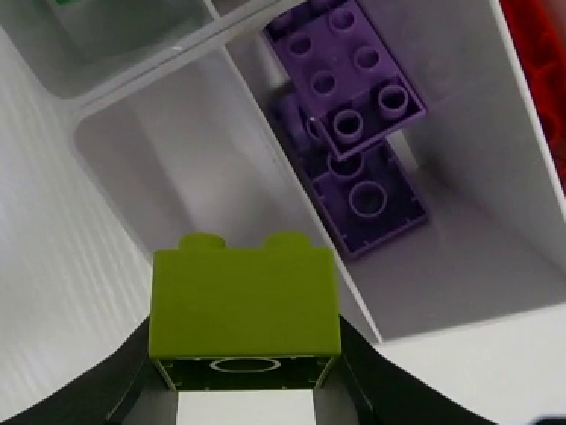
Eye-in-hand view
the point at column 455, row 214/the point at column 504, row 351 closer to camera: The point at column 455, row 214.
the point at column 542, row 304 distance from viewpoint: 15.1 cm.
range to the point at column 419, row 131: 21.5 cm.
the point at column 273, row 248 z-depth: 11.5 cm.
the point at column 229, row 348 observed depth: 10.6 cm.
